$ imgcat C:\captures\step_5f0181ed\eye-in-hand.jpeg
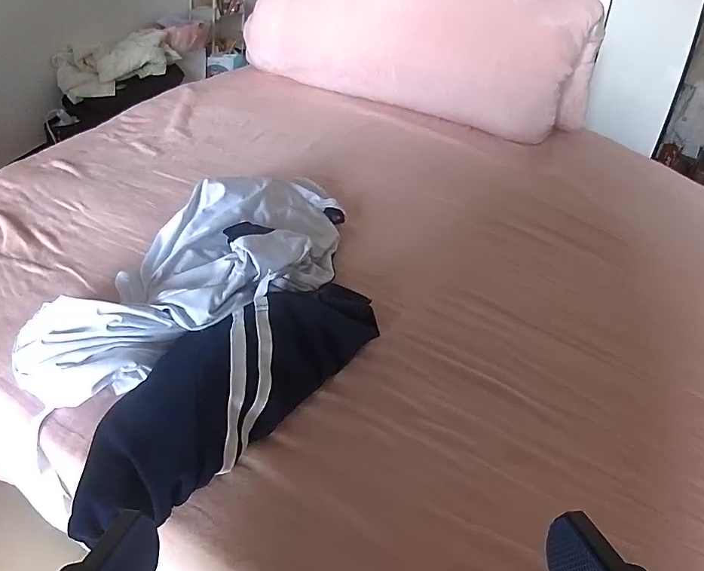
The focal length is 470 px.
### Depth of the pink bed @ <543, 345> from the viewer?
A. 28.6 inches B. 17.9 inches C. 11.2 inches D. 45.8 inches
B.

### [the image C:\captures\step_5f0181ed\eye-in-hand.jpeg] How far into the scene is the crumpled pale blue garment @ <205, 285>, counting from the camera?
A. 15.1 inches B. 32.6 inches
A.

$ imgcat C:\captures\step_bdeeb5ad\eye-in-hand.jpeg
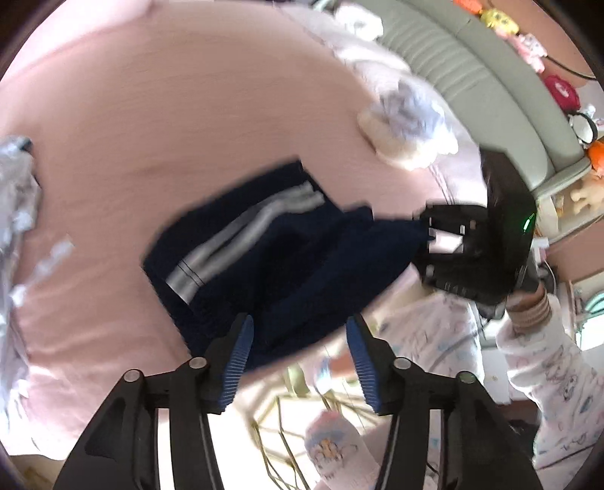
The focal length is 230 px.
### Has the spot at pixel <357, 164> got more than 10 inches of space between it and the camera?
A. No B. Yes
B.

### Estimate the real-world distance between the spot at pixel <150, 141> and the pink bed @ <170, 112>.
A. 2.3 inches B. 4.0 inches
A.

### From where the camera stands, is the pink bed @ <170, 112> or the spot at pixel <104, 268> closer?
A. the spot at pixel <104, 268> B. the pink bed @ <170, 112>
A.

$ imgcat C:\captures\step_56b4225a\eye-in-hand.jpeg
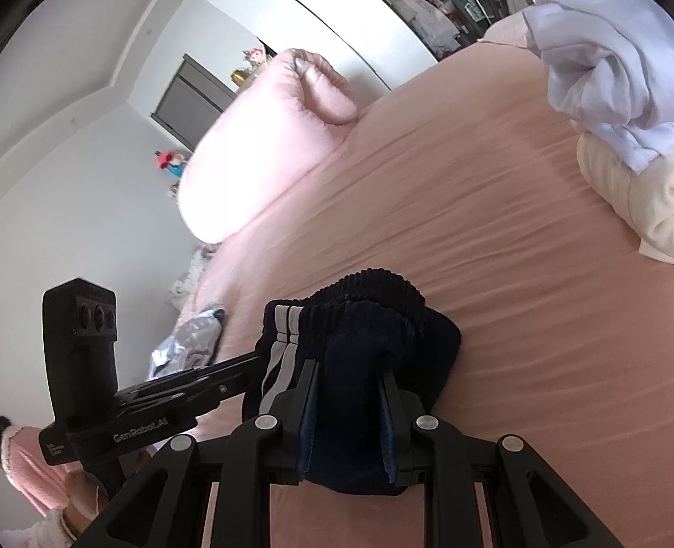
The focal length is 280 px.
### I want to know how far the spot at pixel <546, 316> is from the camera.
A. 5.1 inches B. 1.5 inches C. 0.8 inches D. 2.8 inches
A.

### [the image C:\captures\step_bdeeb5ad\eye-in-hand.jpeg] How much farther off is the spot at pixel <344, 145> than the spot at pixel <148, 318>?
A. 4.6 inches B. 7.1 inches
B.

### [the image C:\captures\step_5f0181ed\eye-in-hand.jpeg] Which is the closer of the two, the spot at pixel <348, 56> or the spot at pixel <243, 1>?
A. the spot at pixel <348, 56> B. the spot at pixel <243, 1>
A.

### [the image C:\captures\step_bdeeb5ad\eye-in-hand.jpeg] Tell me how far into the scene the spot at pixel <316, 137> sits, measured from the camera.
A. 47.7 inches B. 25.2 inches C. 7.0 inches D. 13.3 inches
D.

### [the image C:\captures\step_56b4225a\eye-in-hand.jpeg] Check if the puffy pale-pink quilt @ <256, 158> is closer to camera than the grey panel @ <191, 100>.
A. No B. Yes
B.

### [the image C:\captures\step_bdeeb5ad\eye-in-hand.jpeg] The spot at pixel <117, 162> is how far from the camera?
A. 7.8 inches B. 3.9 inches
A.

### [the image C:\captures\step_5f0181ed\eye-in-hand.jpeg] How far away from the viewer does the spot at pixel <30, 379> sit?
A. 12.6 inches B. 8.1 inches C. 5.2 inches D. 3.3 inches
A.

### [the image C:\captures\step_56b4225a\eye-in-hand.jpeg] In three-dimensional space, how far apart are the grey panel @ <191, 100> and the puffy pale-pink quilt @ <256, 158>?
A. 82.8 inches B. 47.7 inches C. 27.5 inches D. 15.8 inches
A.

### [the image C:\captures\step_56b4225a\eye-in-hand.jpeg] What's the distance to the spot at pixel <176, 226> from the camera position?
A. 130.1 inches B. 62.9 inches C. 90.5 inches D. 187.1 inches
C.

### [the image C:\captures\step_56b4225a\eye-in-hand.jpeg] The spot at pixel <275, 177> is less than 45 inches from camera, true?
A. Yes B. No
A.

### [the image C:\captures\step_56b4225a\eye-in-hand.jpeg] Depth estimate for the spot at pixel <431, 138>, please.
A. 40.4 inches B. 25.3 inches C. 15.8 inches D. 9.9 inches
C.

